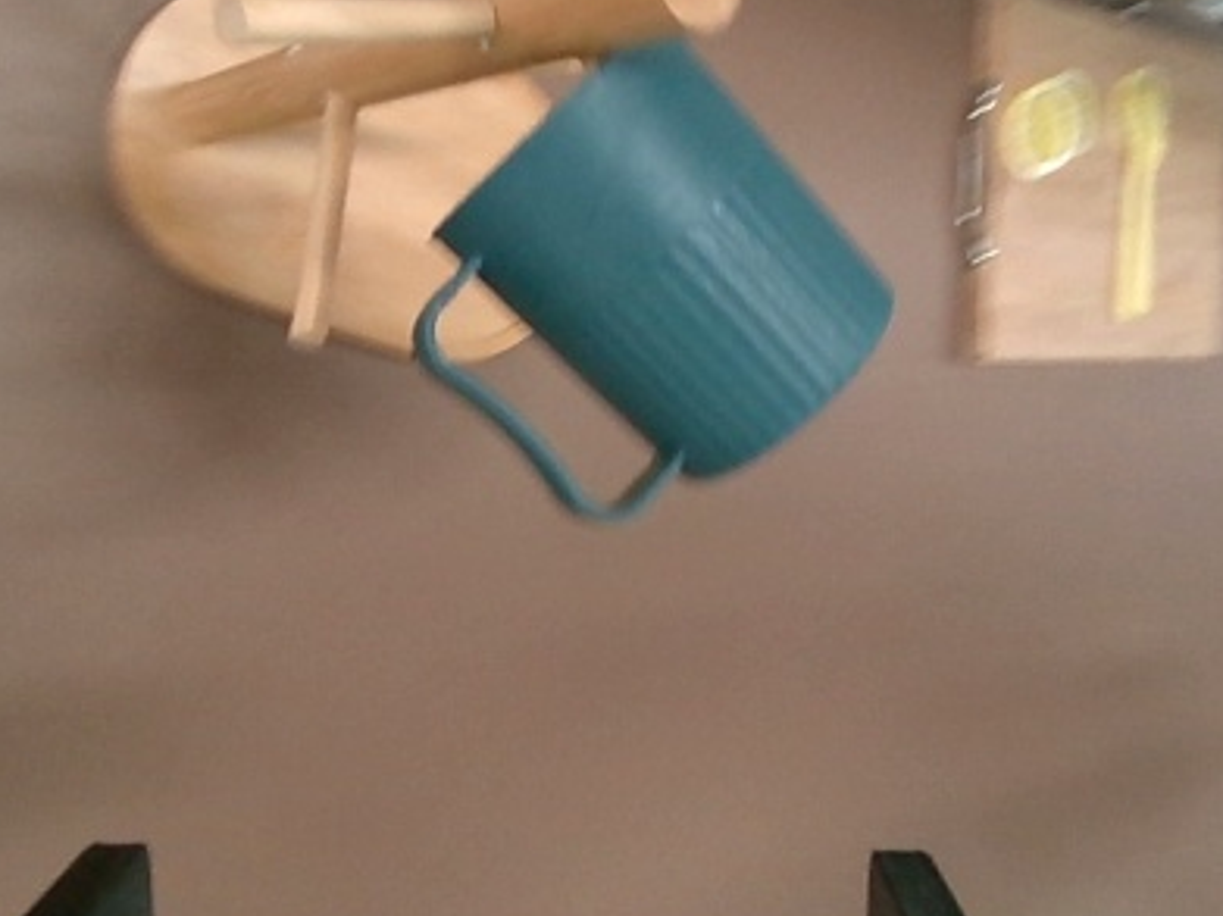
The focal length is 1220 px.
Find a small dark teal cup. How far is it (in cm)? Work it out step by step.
Pixel: (655, 242)
Edge pixels: (508, 159), (784, 435)
Apparent span = sqrt((784 - 508)^2 + (435 - 159)^2) = 390 px
Physical span: about 9.6 cm
Distance = focal length * physical span / apparent span = 1220 * 9.6 / 390 = 30.0 cm
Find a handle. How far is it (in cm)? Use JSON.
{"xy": [633, 501], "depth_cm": 33.3}
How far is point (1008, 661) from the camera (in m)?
0.853
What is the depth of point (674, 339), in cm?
29.5
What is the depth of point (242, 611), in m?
0.508
